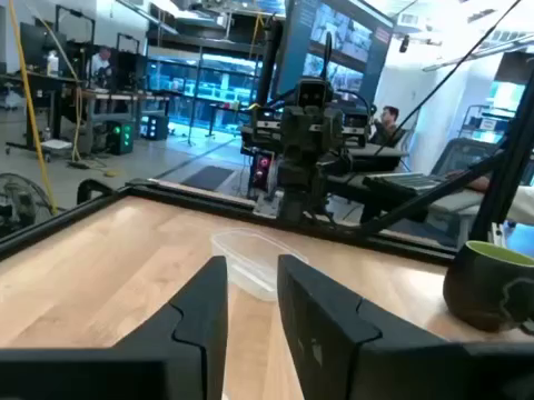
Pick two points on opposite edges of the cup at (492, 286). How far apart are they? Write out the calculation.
Real size ≈ 12.0 cm
Edge pixels: (477, 328), (506, 249)
Size in pixels = √((506 − 477)² + (328 − 249)²) = 84 px
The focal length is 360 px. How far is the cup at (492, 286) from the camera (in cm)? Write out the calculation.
Depth = focal length × real size / size in pixels = 360 × 12.0 / 84 = 51.4 cm
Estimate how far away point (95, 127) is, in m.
5.17
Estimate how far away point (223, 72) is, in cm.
573.7
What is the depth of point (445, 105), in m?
4.99
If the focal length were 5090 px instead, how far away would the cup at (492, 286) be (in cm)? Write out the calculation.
Depth = focal length × real size / size in pixels = 5090 × 12.0 / 84 = 727.1 cm
